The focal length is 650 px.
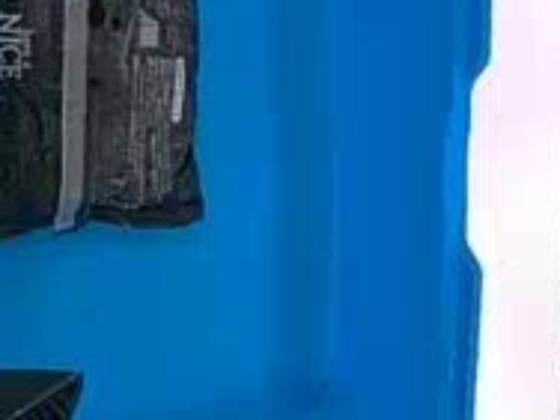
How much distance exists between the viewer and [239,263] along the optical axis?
0.30 metres

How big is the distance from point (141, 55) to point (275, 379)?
175 mm

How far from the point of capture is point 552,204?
0.42m

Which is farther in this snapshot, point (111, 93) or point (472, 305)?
point (472, 305)

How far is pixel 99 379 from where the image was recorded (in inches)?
10.97

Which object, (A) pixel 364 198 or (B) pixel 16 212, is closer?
(B) pixel 16 212

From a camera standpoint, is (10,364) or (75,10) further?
(10,364)

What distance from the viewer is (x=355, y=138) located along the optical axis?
30.7 centimetres

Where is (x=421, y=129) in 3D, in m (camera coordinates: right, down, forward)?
(0.063, -0.036, 0.279)

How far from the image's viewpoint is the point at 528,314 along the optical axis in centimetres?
42.3

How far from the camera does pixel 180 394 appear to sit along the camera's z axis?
11.79 inches

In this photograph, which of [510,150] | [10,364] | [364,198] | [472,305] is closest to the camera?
[10,364]

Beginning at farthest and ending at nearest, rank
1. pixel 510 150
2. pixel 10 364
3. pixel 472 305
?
1. pixel 510 150
2. pixel 472 305
3. pixel 10 364

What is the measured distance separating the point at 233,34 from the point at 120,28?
0.233 ft

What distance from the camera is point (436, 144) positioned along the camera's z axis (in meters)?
0.27

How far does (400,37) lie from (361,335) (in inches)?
5.73

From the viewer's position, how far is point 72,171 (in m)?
0.23

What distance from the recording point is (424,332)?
0.29m

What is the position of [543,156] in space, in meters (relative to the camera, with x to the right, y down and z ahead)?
(0.173, -0.035, 0.412)

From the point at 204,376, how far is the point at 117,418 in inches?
1.62

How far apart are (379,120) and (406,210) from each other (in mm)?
43

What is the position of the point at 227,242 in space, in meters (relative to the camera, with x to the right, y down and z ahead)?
(-0.023, 0.015, 0.299)

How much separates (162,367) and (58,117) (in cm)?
12.6
